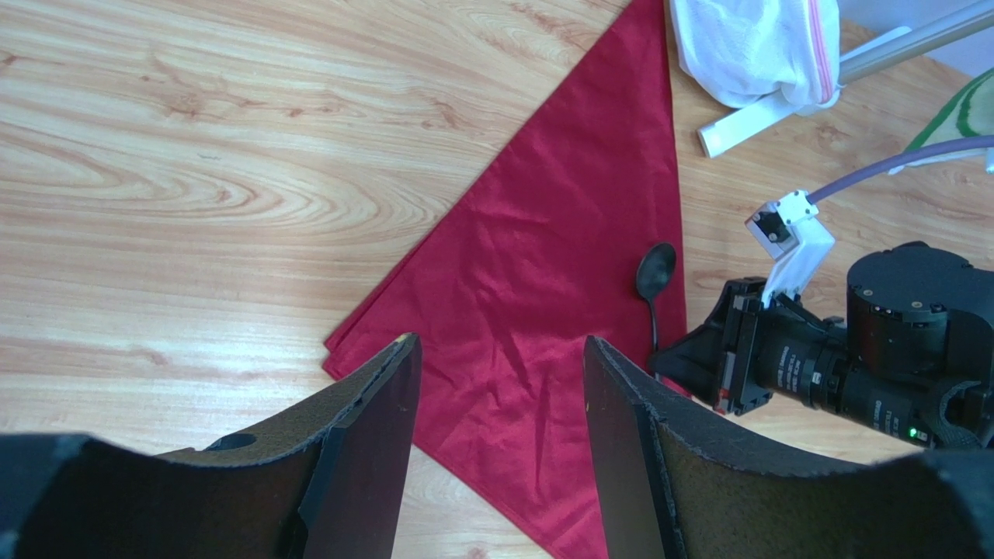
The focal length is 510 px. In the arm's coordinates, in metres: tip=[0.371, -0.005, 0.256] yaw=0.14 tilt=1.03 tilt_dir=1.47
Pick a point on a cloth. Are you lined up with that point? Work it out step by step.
Cloth: at (512, 284)
Going straight down, the gripper lands at: (380, 341)
Offset right in the picture: about 0.106 m
Offset up in the picture: about 0.048 m
Picture right, in the arm's axes = (cos(yaw), sin(yaw)) = (cos(0.14), sin(0.14)) = (0.990, 0.140)
Picture up, in the arm's axes = (-sin(yaw), cos(yaw)) = (-0.140, 0.990)
Move = offset right * picture right + offset up * picture up = 0.106 * (0.990, 0.140) + 0.048 * (-0.140, 0.990) = (0.098, 0.062) m
Target = tip + move = (0.371, -0.005) + (0.098, 0.062) = (0.469, 0.057) m
Distance to move = sqrt(0.098^2 + 0.062^2) = 0.116 m
Lined up (within 0.02 m)? 0.116 >= 0.02, so no
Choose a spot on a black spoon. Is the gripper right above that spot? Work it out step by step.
Black spoon: at (654, 274)
Going straight down, the gripper lands at: (380, 341)
Offset right in the picture: about 0.240 m
Offset up in the picture: about 0.062 m
Picture right, in the arm's axes = (cos(yaw), sin(yaw)) = (cos(0.14), sin(0.14)) = (0.990, 0.140)
Picture up, in the arm's axes = (-sin(yaw), cos(yaw)) = (-0.140, 0.990)
Move = offset right * picture right + offset up * picture up = 0.240 * (0.990, 0.140) + 0.062 * (-0.140, 0.990) = (0.229, 0.095) m
Target = tip + move = (0.371, -0.005) + (0.229, 0.095) = (0.600, 0.090) m
Distance to move = sqrt(0.229^2 + 0.095^2) = 0.248 m
Lined up (within 0.02 m)? 0.248 >= 0.02, so no
